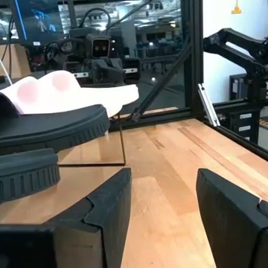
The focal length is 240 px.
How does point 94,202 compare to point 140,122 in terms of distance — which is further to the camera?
point 140,122

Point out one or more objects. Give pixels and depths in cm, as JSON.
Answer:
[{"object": "black slides", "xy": [15, 127], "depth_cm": 26.0}]

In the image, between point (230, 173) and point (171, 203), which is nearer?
point (171, 203)

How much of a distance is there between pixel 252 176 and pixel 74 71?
1.381ft

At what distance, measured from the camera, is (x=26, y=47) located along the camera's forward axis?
3.144 ft

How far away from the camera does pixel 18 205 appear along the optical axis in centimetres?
43.6

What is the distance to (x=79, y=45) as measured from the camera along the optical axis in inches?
22.64

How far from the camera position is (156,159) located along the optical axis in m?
0.55

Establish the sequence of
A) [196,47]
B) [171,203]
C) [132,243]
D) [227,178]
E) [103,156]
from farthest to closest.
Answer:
1. [196,47]
2. [103,156]
3. [227,178]
4. [171,203]
5. [132,243]

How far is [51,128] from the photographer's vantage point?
241 millimetres

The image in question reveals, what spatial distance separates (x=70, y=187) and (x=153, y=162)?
0.602 ft

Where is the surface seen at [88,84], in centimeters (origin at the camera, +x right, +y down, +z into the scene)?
(-9.9, -10.8, 53.1)

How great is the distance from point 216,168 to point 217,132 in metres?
0.22

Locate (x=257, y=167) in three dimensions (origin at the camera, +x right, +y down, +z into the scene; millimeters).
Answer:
(247, 66, 472)

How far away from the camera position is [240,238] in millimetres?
66

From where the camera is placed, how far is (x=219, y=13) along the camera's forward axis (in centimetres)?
302.6

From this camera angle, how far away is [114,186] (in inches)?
3.21

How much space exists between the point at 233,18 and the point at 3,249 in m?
3.59
